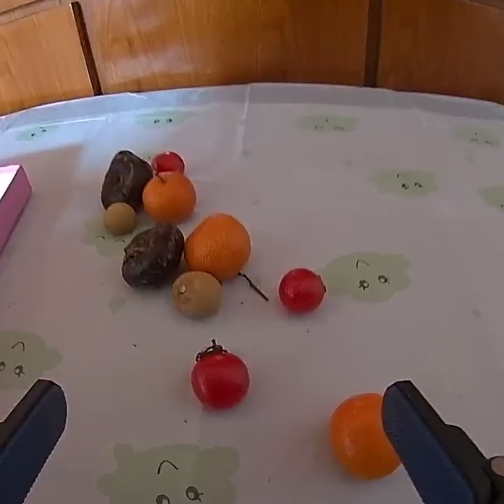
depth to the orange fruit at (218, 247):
23.1 cm
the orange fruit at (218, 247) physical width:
3.9 cm
